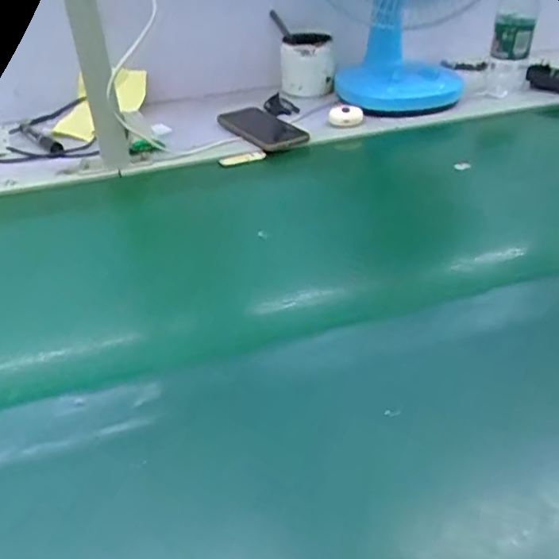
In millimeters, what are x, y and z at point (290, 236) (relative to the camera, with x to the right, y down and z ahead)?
(16, -63, 829)

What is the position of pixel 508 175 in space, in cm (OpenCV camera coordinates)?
(36.0, -16.4, 89.8)

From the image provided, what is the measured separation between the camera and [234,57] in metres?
1.143

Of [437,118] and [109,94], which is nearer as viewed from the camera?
[109,94]

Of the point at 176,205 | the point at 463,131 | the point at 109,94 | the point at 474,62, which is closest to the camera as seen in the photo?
the point at 109,94

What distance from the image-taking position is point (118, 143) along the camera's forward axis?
2.558ft

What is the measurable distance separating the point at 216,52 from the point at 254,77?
0.439 feet

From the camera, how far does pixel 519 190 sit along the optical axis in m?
0.946

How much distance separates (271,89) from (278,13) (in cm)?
13.9

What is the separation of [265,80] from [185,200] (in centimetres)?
38.8

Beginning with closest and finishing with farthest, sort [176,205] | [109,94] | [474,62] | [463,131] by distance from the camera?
[109,94], [176,205], [463,131], [474,62]

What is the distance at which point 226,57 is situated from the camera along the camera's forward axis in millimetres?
1168

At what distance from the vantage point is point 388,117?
882 mm

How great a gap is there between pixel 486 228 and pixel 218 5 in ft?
2.170

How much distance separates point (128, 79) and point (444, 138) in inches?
21.23

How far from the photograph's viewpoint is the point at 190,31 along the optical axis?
1.217m

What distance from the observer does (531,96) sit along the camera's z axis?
0.949 m

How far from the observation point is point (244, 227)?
839mm

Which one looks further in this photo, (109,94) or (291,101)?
(291,101)

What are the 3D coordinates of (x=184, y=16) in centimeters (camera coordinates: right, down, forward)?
(-20.0, -55.4, 120.3)

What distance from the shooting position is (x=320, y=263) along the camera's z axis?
0.843 meters

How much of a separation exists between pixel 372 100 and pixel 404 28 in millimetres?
151
